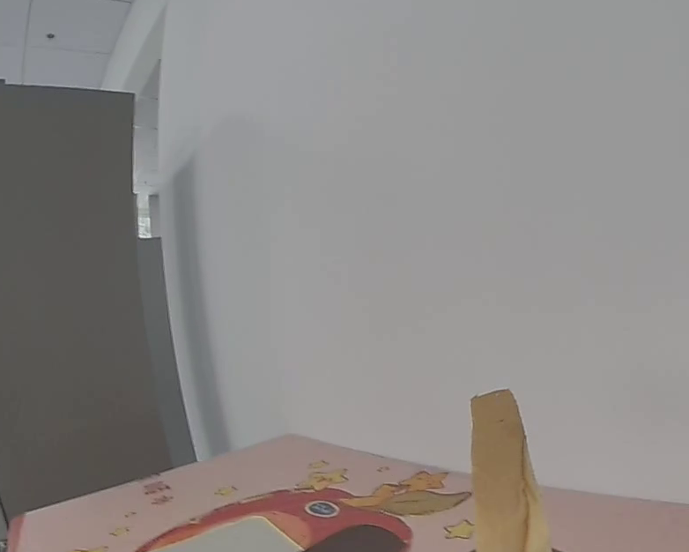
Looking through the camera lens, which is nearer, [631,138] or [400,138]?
[631,138]

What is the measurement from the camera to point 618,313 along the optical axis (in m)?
0.416

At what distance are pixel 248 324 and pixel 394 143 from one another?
25.14 inches

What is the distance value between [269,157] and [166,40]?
4.023 ft

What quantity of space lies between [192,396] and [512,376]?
4.446 feet

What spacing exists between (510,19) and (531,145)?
17.3cm

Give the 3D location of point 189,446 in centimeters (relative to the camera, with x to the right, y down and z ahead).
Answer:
(-61.5, 62.1, 173.7)

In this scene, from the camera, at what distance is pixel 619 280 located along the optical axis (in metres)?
0.414

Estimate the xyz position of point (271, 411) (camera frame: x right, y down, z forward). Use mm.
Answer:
(-182, 314, 1104)

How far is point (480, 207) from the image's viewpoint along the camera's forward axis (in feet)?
1.859

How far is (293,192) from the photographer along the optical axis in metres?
0.949

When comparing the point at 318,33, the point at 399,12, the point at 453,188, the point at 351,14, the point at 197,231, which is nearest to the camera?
the point at 453,188

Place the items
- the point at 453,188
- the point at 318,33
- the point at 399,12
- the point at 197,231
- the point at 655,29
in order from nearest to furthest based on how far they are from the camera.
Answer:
the point at 655,29 < the point at 453,188 < the point at 399,12 < the point at 318,33 < the point at 197,231

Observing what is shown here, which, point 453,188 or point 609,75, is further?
point 453,188

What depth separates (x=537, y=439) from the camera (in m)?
0.502

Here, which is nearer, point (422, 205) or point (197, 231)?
point (422, 205)

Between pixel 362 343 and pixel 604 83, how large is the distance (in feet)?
1.788

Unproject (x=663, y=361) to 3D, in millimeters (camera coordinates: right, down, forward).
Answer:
(312, 84, 373)

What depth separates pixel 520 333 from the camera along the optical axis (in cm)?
52.2

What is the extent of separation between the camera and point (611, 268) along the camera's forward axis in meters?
0.421

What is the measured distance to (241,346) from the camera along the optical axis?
1212 mm

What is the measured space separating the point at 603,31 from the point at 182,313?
149.7 cm

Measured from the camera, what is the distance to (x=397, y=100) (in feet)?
2.269
